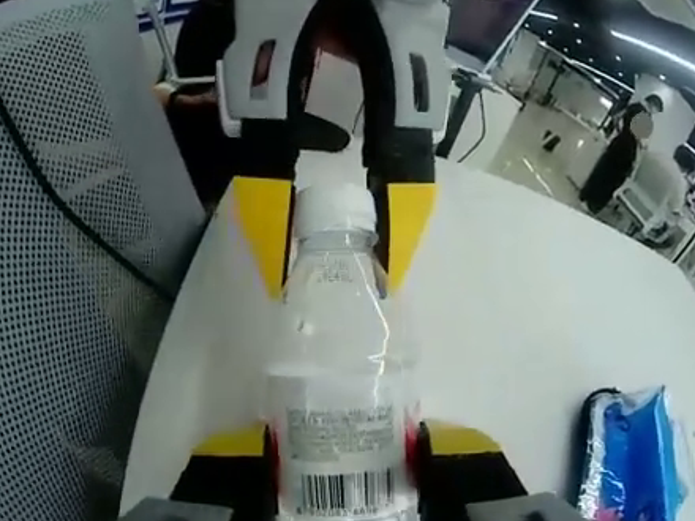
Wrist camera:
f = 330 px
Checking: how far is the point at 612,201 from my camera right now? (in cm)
about 213.8 cm
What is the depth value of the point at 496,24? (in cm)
about 44.7 cm
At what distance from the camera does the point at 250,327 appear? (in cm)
about 20.7 cm
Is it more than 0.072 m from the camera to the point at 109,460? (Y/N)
Y
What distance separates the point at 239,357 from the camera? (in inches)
about 7.5 in
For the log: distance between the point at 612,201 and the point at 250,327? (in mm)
about 3051 mm
